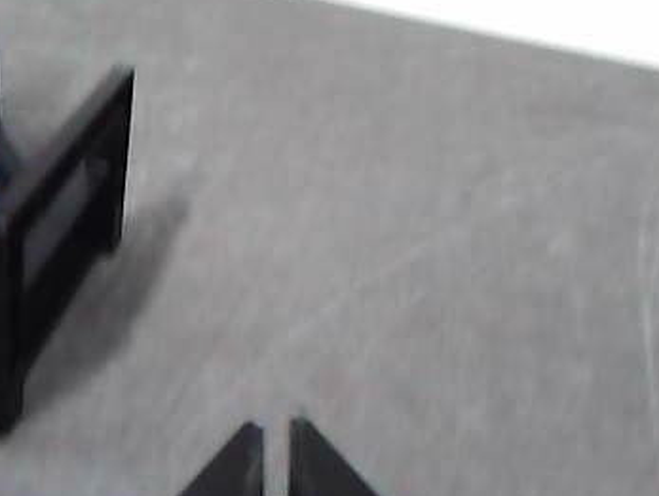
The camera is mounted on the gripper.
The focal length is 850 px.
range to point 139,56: 0.53 m
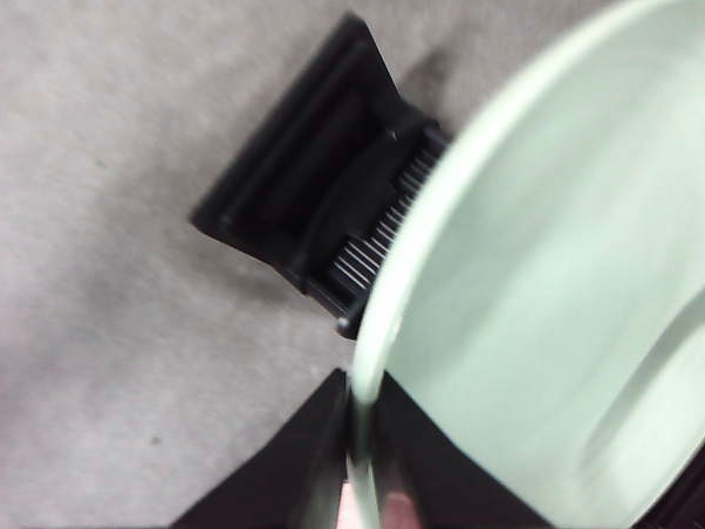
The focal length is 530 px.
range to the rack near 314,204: 0.27 m
